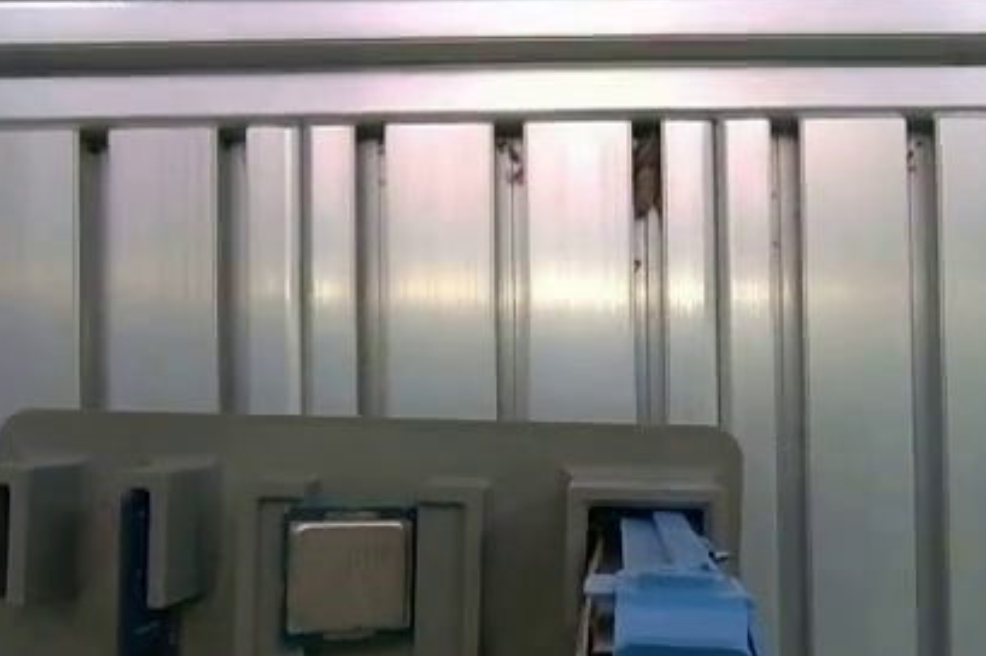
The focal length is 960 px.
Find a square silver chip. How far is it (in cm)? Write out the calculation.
Pixel: (350, 563)
Edge pixels: (285, 576), (411, 576)
Size in pixels = 411 − 285 = 126 px
True size ≈ 3.3 cm
Distance from the camera = focal length × true size / size in pixels = 960 × 3.3 / 126 = 25.1 cm
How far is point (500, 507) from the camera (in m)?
0.26
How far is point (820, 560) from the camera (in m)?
0.28
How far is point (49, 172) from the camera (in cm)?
27.4
